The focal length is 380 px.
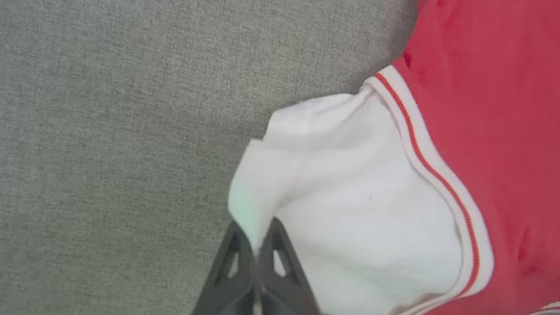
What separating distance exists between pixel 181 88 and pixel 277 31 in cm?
5.5

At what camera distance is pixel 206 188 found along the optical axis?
176 mm

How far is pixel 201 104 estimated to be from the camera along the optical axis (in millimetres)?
176

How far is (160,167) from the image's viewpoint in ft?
0.562

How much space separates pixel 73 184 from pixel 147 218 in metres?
0.036

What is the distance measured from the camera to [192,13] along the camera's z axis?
17.7 centimetres

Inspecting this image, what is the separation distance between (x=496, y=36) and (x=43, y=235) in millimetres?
245

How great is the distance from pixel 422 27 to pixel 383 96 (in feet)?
0.159

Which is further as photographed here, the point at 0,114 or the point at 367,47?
the point at 367,47

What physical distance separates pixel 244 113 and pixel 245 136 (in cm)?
1.1

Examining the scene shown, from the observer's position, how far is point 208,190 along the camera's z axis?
0.577 feet

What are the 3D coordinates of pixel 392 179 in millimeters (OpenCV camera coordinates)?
(47, 9, 159)

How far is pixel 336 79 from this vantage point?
0.191 meters

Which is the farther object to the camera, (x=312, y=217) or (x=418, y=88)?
(x=418, y=88)

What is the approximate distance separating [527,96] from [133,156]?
204mm

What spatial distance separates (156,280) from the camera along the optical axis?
17.1 centimetres

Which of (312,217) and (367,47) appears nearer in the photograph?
(312,217)

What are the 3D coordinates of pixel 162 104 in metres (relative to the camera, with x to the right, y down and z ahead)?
(-0.054, -0.025, 0.172)

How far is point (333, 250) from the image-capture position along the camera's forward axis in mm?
145

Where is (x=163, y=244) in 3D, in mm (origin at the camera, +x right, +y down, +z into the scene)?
(-54, 40, 172)

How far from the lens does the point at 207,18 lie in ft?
0.584
